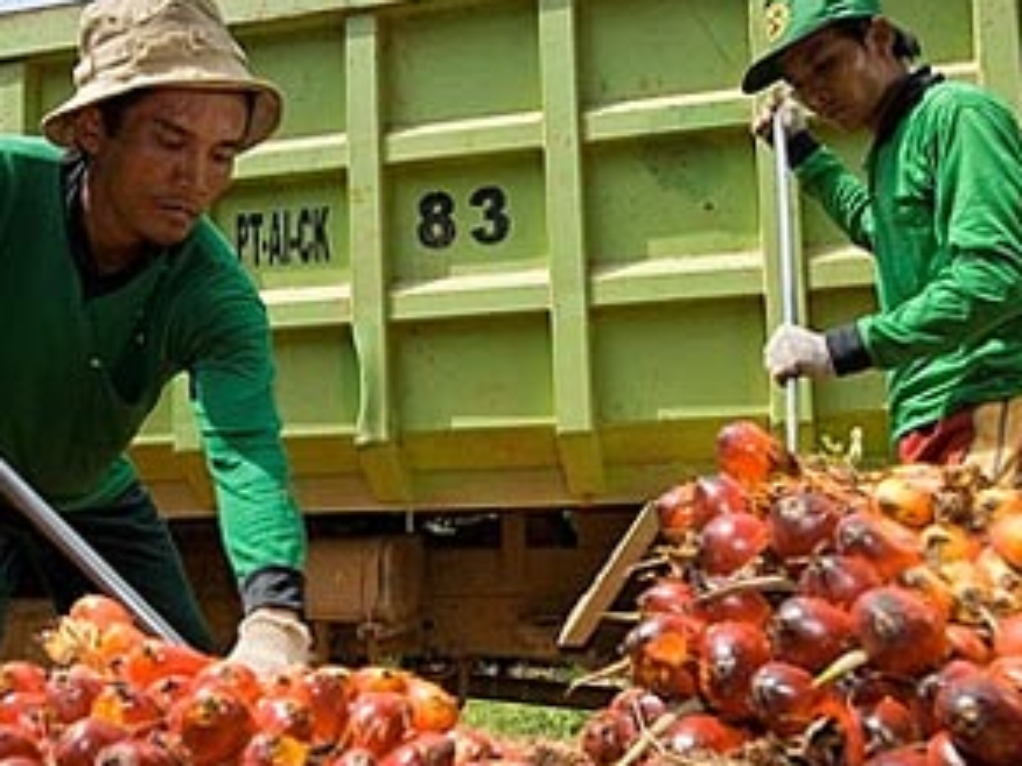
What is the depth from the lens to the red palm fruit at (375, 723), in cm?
125.1
